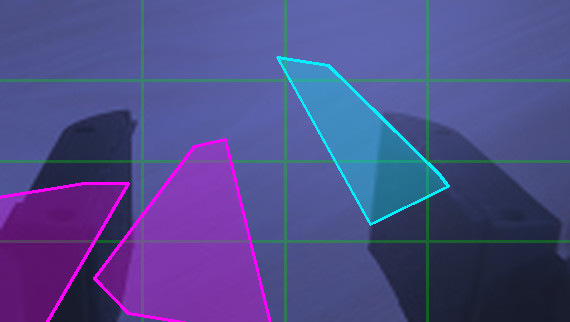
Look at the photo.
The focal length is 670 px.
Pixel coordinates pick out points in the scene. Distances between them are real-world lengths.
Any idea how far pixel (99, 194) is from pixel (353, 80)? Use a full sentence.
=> The direct distance between pixel (99, 194) and pixel (353, 80) works out to 163 millimetres.
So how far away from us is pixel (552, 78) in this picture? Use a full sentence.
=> Seen from the camera, pixel (552, 78) lies at a depth of 271 millimetres.
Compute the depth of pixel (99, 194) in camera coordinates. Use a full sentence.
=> The estimated depth of pixel (99, 194) from the camera is 86 millimetres.
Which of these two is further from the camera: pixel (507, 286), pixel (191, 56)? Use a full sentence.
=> Of the two, pixel (507, 286) and pixel (191, 56), the farther is pixel (191, 56).
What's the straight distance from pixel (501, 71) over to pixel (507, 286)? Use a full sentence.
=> Pixel (507, 286) lies at a distance from pixel (501, 71) of about 195 millimetres.
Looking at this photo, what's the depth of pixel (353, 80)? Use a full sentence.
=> Pixel (353, 80) sits 239 millimetres from the camera.
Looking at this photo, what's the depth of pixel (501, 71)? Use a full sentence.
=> In camera coordinates, pixel (501, 71) has a depth of 263 millimetres.
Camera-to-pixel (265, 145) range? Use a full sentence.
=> The estimated depth of pixel (265, 145) from the camera is 213 millimetres.
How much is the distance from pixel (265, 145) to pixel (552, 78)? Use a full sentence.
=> Pixel (552, 78) lies at a distance from pixel (265, 145) of about 127 millimetres.
